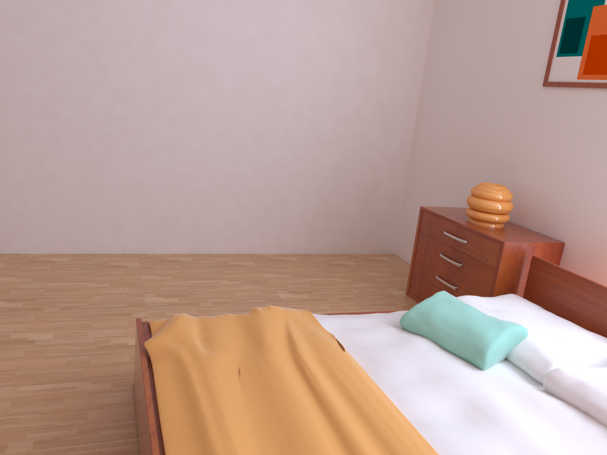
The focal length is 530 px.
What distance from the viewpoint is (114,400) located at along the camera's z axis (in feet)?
6.77

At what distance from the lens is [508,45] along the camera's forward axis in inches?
130

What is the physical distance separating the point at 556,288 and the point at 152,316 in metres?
2.08

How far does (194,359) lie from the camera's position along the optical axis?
178cm

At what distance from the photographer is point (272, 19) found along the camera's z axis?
145 inches

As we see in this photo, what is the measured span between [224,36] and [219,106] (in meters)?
0.47

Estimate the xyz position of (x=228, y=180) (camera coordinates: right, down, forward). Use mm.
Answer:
(-554, -344, 3882)

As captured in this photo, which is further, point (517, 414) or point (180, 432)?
point (517, 414)

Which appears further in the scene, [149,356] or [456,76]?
[456,76]

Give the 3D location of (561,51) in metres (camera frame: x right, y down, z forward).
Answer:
(1.43, -0.97, 2.90)

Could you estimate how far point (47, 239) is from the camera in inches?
140

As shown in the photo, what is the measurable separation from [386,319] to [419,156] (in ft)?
7.16

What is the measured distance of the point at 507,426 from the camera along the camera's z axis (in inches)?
63.9

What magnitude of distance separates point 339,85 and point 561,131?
1.66 metres

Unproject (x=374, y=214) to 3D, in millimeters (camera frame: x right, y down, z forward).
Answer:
(595, -106, 4380)

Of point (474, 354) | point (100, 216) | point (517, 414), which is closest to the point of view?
point (517, 414)

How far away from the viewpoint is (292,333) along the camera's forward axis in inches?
80.5

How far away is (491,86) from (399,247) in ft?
5.13

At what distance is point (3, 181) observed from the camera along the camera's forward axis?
3382 millimetres

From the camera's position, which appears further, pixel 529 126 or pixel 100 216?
pixel 100 216

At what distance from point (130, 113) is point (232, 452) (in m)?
2.75

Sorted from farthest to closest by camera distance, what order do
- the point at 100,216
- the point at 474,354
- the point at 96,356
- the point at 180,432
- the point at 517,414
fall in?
the point at 100,216
the point at 96,356
the point at 474,354
the point at 517,414
the point at 180,432

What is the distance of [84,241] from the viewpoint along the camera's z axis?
3652 mm
